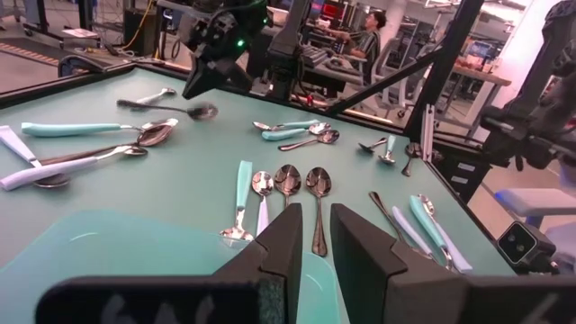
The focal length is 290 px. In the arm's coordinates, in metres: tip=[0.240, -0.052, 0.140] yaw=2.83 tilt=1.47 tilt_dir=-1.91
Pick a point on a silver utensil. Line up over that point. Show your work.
Silver utensil: at (286, 176)
Spot straight below the gripper: below the image
Error right in the image ≈ 0.020 m
Error up in the image ≈ 0.275 m
Image right, in the arm's axes = (cos(yaw), sin(yaw)) = (cos(2.83), sin(2.83)) = (-0.952, 0.307)
Image up, in the arm's axes = (-sin(yaw), cos(yaw)) = (-0.307, -0.952)
Move = error right × image right + error up × image up = 0.020 × (-0.952, 0.307) + 0.275 × (-0.307, -0.952) = (-0.103, -0.256) m
Goal = tip + move = (0.240, -0.052) + (-0.103, -0.256) = (0.137, -0.308) m
Distance to move = √((-0.103)² + (-0.256)²) = 0.276 m
Lined up before moving (within 0.02 m)? 0.276 ≥ 0.02, so no
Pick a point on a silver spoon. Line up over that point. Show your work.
Silver spoon: at (319, 183)
Spot straight below the gripper: below the image
Error right in the image ≈ 0.068 m
Error up in the image ≈ 0.284 m
Image right, in the arm's axes = (cos(yaw), sin(yaw)) = (cos(2.83), sin(2.83)) = (-0.952, 0.307)
Image up, in the arm's axes = (-sin(yaw), cos(yaw)) = (-0.307, -0.952)
Move = error right × image right + error up × image up = 0.068 × (-0.952, 0.307) + 0.284 × (-0.307, -0.952) = (-0.152, -0.249) m
Goal = tip + move = (0.240, -0.052) + (-0.152, -0.249) = (0.088, -0.301) m
Distance to move = √((-0.152)² + (-0.249)²) = 0.292 m
Lined up before moving (within 0.02 m)? 0.292 ≥ 0.02, so no
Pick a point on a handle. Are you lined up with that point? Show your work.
Handle: at (37, 130)
Spot straight below the gripper: below the image
Error right in the image ≈ -0.309 m
Error up in the image ≈ 0.260 m
Image right, in the arm's axes = (cos(yaw), sin(yaw)) = (cos(2.83), sin(2.83)) = (-0.952, 0.307)
Image up, in the arm's axes = (-sin(yaw), cos(yaw)) = (-0.307, -0.952)
Move = error right × image right + error up × image up = -0.309 × (-0.952, 0.307) + 0.260 × (-0.307, -0.952) = (0.214, -0.342) m
Goal = tip + move = (0.240, -0.052) + (0.214, -0.342) = (0.454, -0.394) m
Distance to move = √(0.214² + (-0.342)²) = 0.403 m
Lined up (within 0.02 m)? 0.403 ≥ 0.02, so no
